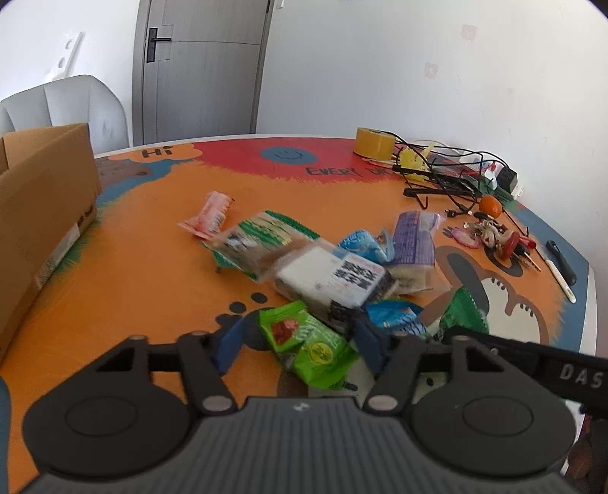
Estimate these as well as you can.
> the depth at the grey door near (201, 72)? Answer in a sentence.
I'd say 144.9 cm.
> What's the distance to the black code label near (334, 276) from the camera position? Tell me briefly.
18.2 cm, roughly.
> Can you tell if the spot at pixel (213, 67) is closer to the camera than the bright cartoon mat near (144, 274)?
No
> What's the camera depth reading for the spot at pixel (222, 51)? Answer in a sentence.
Its depth is about 142.6 cm.
> How much depth separates the light green snack packet near (309, 341) from the small pink packet near (209, 217)? Tell me briefly.
9.0 cm more distance.
